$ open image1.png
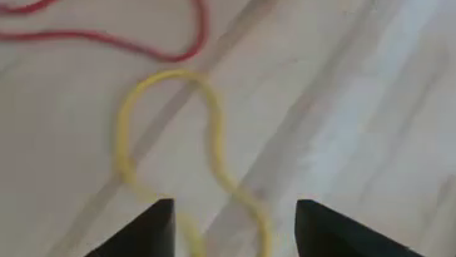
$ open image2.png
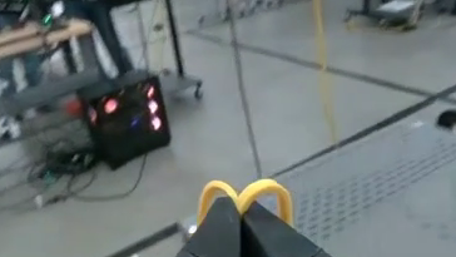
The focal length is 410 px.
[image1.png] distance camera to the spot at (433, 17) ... 9.6 inches
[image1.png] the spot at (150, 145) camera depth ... 5.8 inches
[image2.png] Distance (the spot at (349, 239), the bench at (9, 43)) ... 83.1 inches
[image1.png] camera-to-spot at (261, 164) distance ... 7.0 inches
